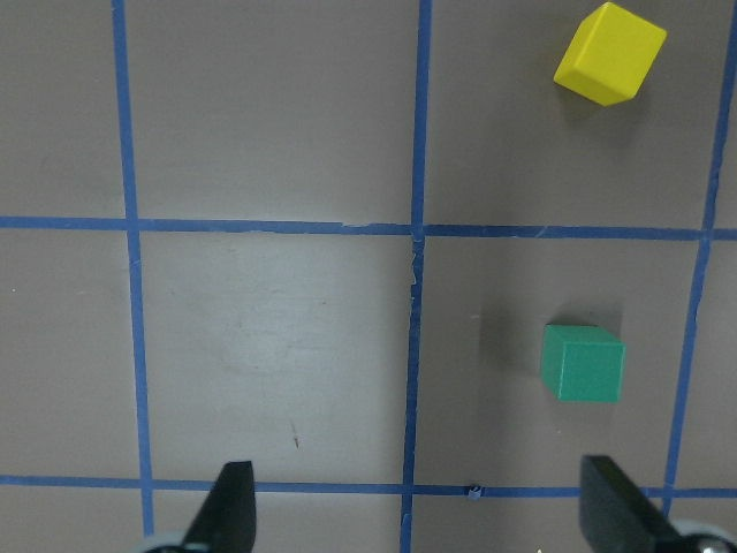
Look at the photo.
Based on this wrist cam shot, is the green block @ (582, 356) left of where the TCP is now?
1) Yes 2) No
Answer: 2
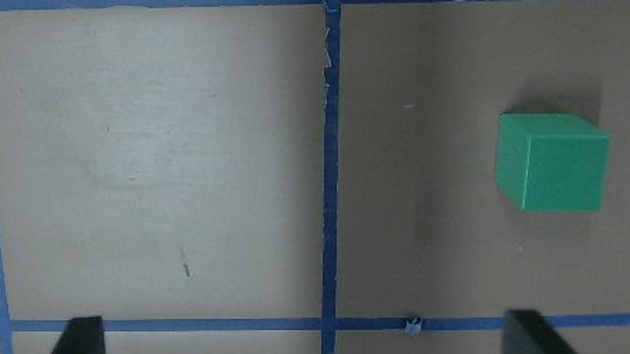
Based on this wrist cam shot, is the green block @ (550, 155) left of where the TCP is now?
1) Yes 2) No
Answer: 2
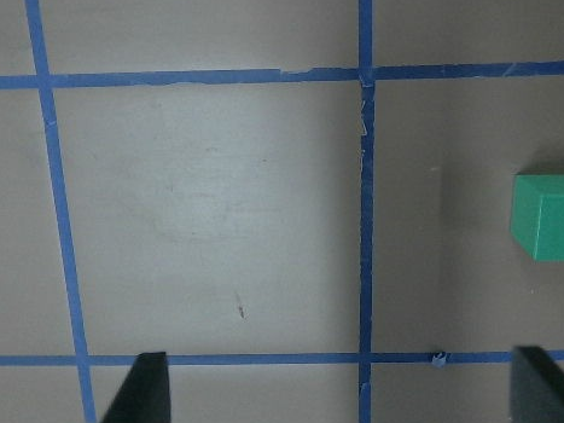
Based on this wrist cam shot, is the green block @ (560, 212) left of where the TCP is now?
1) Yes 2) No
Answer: 2
